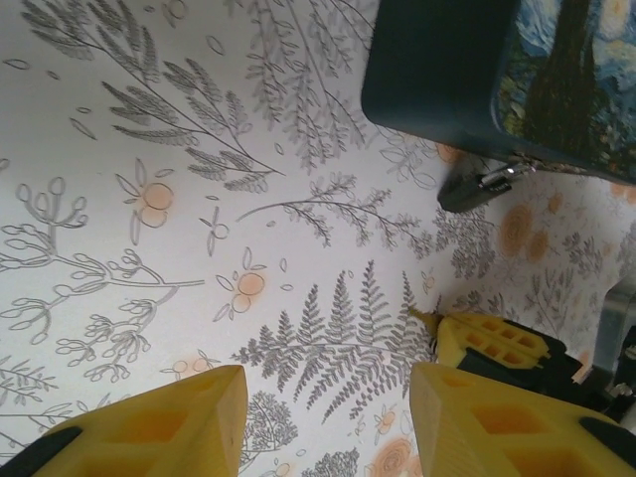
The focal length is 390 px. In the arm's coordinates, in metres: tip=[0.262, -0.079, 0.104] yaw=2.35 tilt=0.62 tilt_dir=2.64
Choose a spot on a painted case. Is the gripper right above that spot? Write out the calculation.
Painted case: at (447, 70)
Going straight down, the gripper lands at: (206, 270)
Error right in the picture ≈ 0.081 m
Error up in the picture ≈ 0.079 m
Picture right, in the arm's axes = (cos(yaw), sin(yaw)) = (cos(2.35), sin(2.35)) = (-0.703, 0.711)
Picture up, in the arm's axes = (-sin(yaw), cos(yaw)) = (-0.711, -0.703)
Move = error right × picture right + error up × picture up = 0.081 × (-0.703, 0.711) + 0.079 × (-0.711, -0.703) = (-0.113, 0.002) m
Target = tip + move = (0.262, -0.079) + (-0.113, 0.002) = (0.149, -0.077) m
Distance to move = √((-0.113)² + 0.002²) = 0.113 m
Lined up (within 0.02 m)? 0.113 ≥ 0.02, so no
